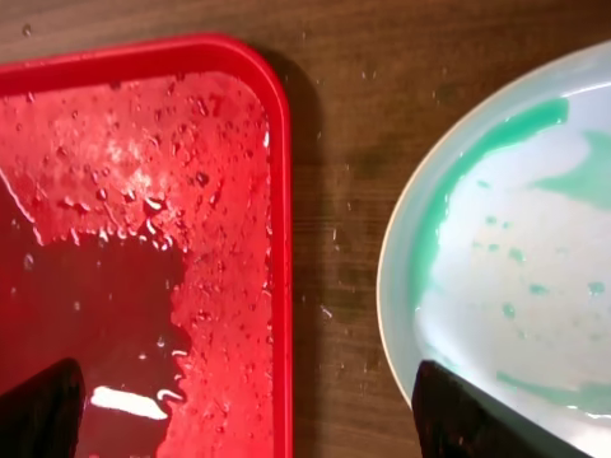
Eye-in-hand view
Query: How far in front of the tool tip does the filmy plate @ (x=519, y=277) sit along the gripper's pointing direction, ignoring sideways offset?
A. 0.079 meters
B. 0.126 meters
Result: A
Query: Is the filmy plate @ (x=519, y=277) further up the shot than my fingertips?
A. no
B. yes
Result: B
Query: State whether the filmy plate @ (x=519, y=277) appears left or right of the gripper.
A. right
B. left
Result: A
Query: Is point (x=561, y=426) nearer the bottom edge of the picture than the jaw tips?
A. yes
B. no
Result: A
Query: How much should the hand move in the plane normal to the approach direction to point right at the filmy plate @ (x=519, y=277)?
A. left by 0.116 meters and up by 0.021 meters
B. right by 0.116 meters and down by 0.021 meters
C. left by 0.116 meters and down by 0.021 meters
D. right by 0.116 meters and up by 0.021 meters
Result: B
